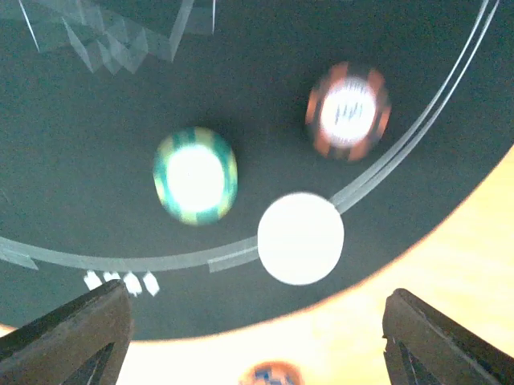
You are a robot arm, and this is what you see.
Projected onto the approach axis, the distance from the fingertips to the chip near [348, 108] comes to 86 mm.
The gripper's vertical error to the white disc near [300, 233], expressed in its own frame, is 24 mm down.
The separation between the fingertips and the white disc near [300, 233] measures 83 mm.
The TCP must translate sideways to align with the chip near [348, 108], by 42 mm right.
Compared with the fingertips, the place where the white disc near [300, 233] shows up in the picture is higher.
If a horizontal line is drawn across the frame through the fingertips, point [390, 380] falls below it.
